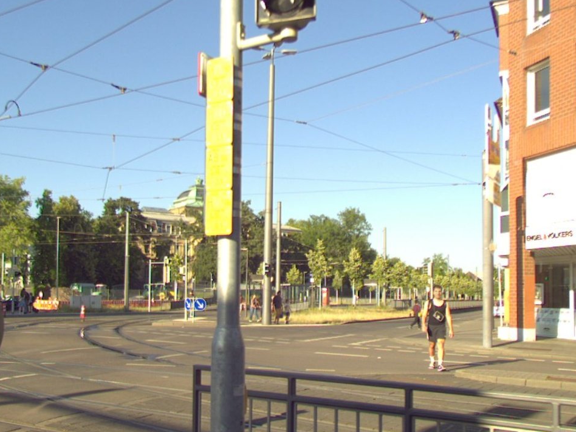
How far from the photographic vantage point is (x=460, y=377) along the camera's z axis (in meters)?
11.1

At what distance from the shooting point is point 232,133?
2.76m

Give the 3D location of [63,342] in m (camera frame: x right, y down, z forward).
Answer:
(-7.00, 3.79, 18.07)

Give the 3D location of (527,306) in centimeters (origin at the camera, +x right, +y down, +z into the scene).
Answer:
(1606, 601, 4228)

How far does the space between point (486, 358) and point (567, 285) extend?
12.4 metres

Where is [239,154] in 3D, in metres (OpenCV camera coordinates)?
(-0.22, -0.26, 2.71)

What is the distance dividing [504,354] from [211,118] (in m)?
17.9

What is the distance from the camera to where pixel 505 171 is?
43980 mm

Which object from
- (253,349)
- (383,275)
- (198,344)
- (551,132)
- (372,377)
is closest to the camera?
(372,377)

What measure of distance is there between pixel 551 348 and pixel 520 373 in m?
9.94

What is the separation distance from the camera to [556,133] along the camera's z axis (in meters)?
21.7

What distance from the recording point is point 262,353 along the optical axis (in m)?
16.0

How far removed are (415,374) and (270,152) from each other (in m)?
21.6

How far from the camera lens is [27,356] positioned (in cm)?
1387

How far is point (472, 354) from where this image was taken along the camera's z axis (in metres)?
18.7

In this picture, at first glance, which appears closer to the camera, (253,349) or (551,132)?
(253,349)

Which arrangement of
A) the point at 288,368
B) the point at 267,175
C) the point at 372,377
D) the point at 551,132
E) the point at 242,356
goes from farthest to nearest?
the point at 267,175
the point at 551,132
the point at 242,356
the point at 288,368
the point at 372,377

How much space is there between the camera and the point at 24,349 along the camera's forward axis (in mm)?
15542

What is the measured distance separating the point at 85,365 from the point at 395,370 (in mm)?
6374

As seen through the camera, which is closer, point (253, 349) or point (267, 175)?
point (253, 349)

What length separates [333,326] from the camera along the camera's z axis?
1364 inches

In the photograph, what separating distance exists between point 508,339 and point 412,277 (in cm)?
5732

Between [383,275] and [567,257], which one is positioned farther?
[383,275]
